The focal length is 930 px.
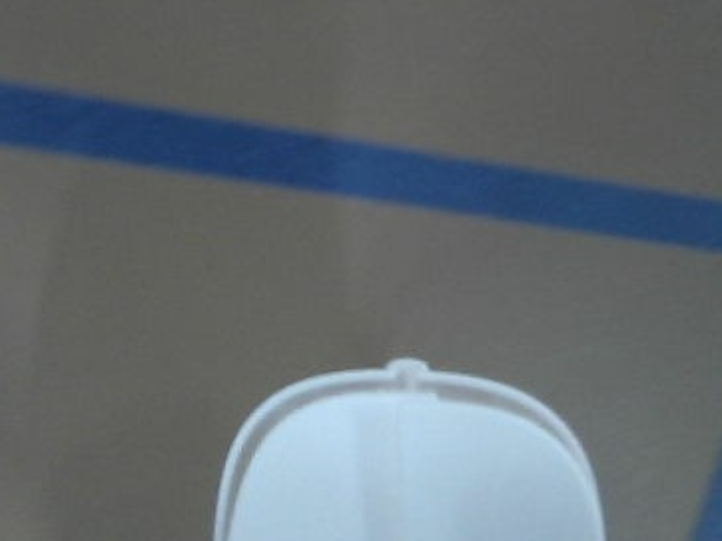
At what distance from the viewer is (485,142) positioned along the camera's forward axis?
0.176 meters

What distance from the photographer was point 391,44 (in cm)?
16.7

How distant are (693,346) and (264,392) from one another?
92mm

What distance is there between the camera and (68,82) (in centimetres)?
15.7

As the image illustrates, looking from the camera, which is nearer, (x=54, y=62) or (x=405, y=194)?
(x=54, y=62)

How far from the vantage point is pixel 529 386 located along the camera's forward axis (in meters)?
0.195

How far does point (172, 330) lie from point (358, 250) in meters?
0.038

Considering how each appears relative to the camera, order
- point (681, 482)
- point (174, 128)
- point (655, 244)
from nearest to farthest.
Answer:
point (174, 128)
point (655, 244)
point (681, 482)

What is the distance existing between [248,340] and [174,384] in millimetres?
17

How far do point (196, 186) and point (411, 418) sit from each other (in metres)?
0.058

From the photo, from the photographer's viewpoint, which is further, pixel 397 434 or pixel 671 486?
pixel 671 486

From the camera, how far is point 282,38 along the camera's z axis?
16.3 cm

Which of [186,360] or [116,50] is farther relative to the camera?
[186,360]

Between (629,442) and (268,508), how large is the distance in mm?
94

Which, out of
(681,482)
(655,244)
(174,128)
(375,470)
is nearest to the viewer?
(375,470)

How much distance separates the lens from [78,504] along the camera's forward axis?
0.182 metres

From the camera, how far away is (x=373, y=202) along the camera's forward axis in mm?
176

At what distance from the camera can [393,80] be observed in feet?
0.555

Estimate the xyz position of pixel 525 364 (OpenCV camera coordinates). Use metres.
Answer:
(0.034, 0.019, 0.193)

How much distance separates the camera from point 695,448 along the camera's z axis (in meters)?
0.209

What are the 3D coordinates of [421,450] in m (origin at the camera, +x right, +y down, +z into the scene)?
(0.009, 0.028, 0.145)

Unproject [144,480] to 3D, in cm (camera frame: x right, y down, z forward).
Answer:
(-4.3, 4.1, 18.4)

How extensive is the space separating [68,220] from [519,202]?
8.5 cm
